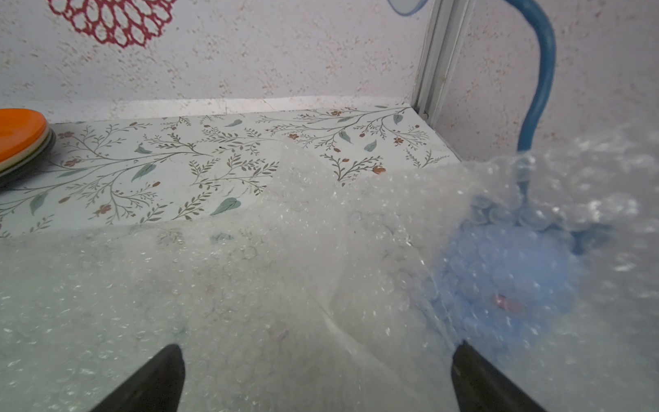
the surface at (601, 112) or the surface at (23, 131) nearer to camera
surface at (601, 112)
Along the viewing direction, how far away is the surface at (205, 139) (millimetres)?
356
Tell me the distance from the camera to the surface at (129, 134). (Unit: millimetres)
356
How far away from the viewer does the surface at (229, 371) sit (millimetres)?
165
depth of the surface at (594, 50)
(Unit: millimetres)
253
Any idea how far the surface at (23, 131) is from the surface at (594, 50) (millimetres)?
587
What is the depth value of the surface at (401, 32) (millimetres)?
433
